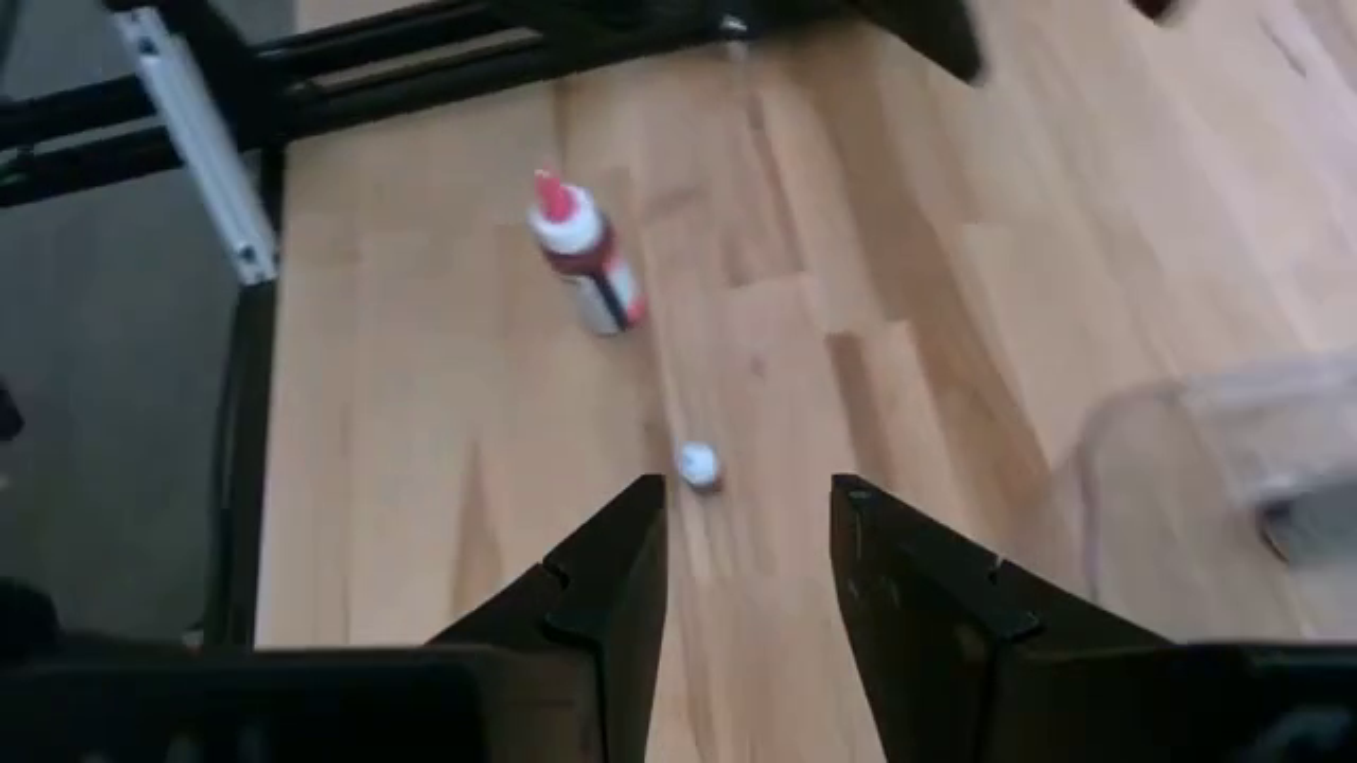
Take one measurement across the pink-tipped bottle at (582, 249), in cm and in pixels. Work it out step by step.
True span: about 2.9 cm
Edge pixels: (554, 267), (611, 233)
Span in the image = sqrt((611 - 554)^2 + (267 - 233)^2) = 66 px
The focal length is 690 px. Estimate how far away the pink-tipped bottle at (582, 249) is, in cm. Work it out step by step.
Depth = focal length * true span / span in the image = 690 * 2.9 / 66 = 30.3 cm
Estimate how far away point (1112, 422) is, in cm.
32.7
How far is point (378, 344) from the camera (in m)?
0.393
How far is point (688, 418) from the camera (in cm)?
35.5
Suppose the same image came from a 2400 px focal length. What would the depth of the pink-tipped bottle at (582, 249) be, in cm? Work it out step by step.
Depth = focal length * true span / span in the image = 2400 * 2.9 / 66 = 105.5 cm
